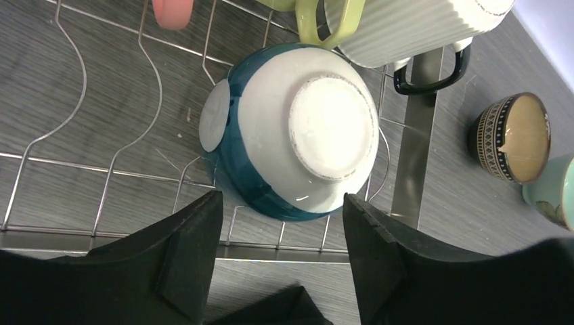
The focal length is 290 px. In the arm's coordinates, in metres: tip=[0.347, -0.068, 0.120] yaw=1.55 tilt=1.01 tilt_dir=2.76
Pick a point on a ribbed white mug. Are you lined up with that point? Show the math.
Ribbed white mug: at (407, 27)
Spot straight below the gripper: (281, 199)
Offset right in the picture ≈ 0.080 m
Offset up in the picture ≈ 0.103 m
Picture right, in the arm's axes = (cos(yaw), sin(yaw)) = (cos(1.55), sin(1.55)) = (0.021, 1.000)
Picture up, in the arm's axes = (-sin(yaw), cos(yaw)) = (-1.000, 0.021)
Move = offset right × picture right + offset up × picture up = 0.080 × (0.021, 1.000) + 0.103 × (-1.000, 0.021) = (-0.101, 0.082) m
Goal = tip + move = (0.347, -0.068) + (-0.101, 0.082) = (0.246, 0.014) m
Distance to move = √((-0.101)² + 0.082²) = 0.130 m
Lined up (within 0.02 m)? 0.130 ≥ 0.02, so no
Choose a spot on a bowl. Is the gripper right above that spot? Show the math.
Bowl: at (509, 132)
Spot straight below the gripper: (281, 199)
Offset right in the picture ≈ 0.311 m
Offset up in the picture ≈ 0.061 m
Picture right, in the arm's axes = (cos(yaw), sin(yaw)) = (cos(1.55), sin(1.55)) = (0.021, 1.000)
Picture up, in the arm's axes = (-sin(yaw), cos(yaw)) = (-1.000, 0.021)
Move = offset right × picture right + offset up × picture up = 0.311 × (0.021, 1.000) + 0.061 × (-1.000, 0.021) = (-0.054, 0.312) m
Goal = tip + move = (0.347, -0.068) + (-0.054, 0.312) = (0.293, 0.244) m
Distance to move = √((-0.054)² + 0.312²) = 0.317 m
Lined up (within 0.02 m)? 0.317 ≥ 0.02, so no
